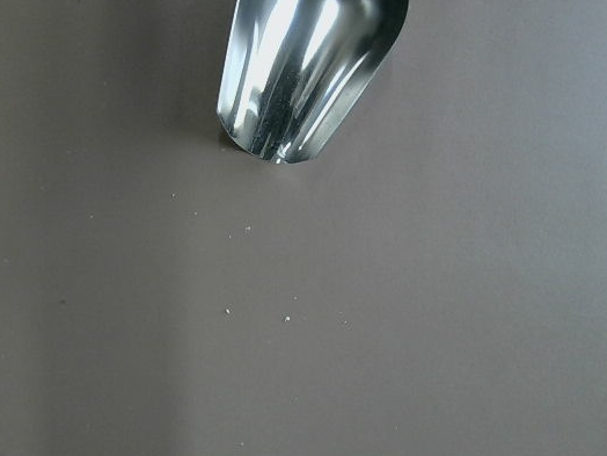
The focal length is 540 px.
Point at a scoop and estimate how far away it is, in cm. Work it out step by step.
Position in the image: (312, 51)
Endpoints: (230, 28), (382, 62)
Span in the image = sqrt((382 - 230)^2 + (62 - 28)^2) = 156 px
Actual span ≈ 9.2 cm
Depth = focal length * actual span / span in the image = 540 * 9.2 / 156 = 31.8 cm
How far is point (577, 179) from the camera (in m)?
0.354
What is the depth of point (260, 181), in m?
0.348
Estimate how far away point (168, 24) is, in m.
0.345
